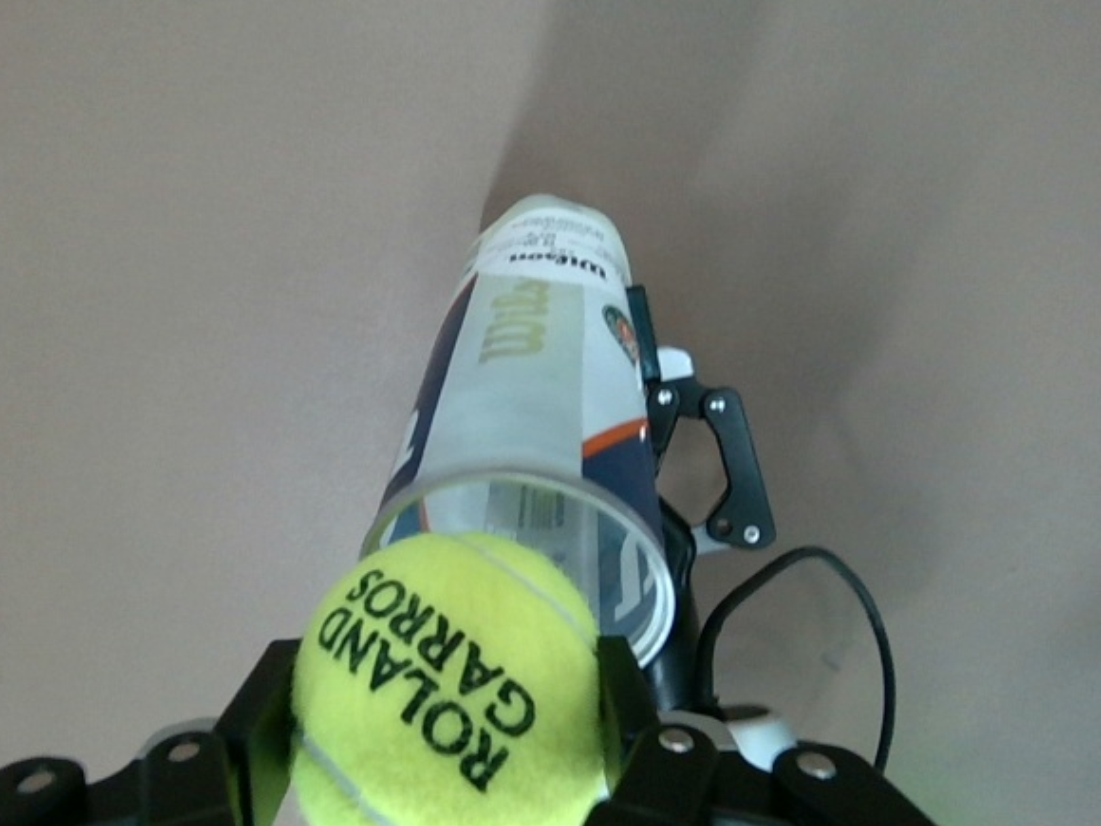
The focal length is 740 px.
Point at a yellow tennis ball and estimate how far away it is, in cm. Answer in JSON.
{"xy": [448, 692], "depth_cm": 12.2}
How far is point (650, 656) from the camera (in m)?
0.18
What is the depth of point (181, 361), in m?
0.39
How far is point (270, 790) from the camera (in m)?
0.13
